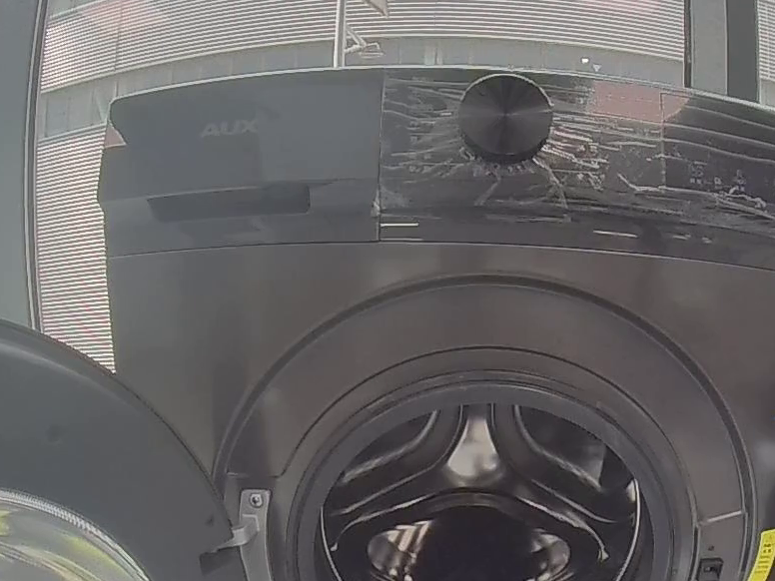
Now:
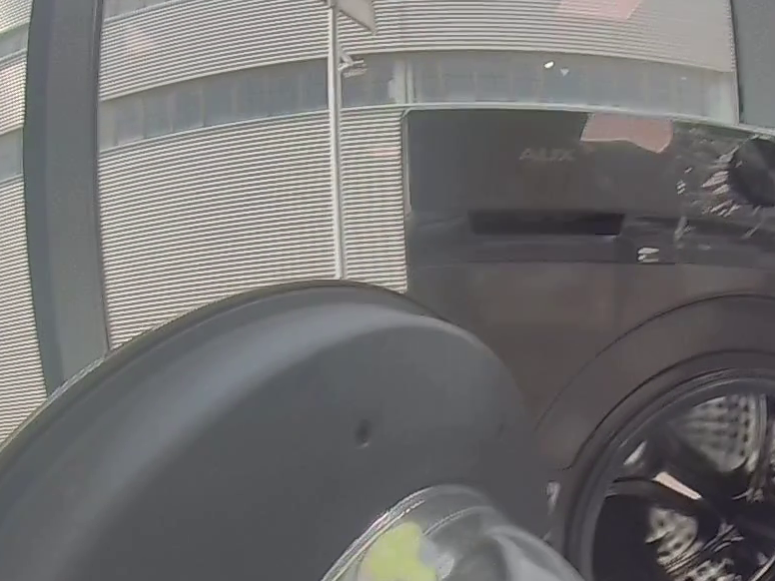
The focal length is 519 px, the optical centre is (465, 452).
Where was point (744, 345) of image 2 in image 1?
[497, 342]
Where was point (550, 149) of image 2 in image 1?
[237, 120]
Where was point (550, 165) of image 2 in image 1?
[235, 137]
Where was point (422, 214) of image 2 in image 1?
[117, 206]
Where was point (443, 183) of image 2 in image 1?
[136, 172]
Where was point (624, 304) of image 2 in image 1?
[324, 292]
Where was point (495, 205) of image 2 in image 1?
[178, 190]
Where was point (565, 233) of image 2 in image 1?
[255, 214]
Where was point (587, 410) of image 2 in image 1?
[296, 413]
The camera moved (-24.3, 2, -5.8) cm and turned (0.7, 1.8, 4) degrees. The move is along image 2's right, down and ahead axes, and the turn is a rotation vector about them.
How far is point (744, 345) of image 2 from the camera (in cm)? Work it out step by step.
In image 1: (497, 342)
Lens distortion: too large to triangulate
Depth: about 42.5 cm
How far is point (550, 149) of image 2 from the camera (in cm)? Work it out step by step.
In image 1: (237, 120)
Lens distortion: too large to triangulate
Depth: about 35.9 cm
